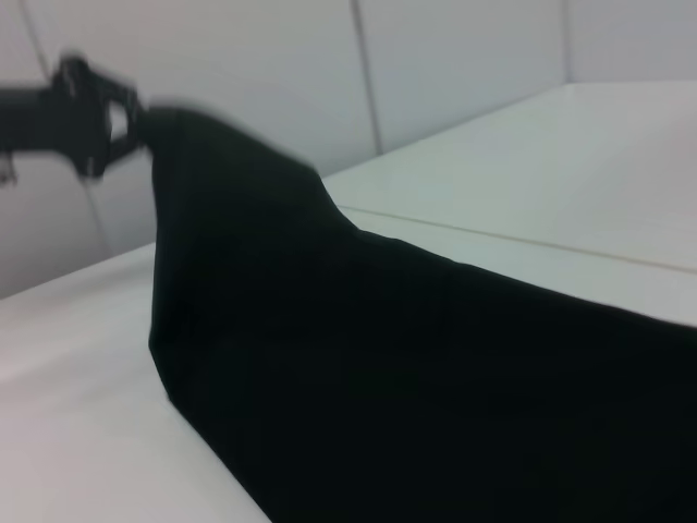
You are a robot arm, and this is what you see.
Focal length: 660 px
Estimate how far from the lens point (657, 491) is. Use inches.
10.6 in

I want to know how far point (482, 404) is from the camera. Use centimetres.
35.0 cm

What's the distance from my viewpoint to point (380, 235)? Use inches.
25.1 in

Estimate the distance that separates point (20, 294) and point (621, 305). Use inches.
23.7 in

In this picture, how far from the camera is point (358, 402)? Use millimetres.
375 mm

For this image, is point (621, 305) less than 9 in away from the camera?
no

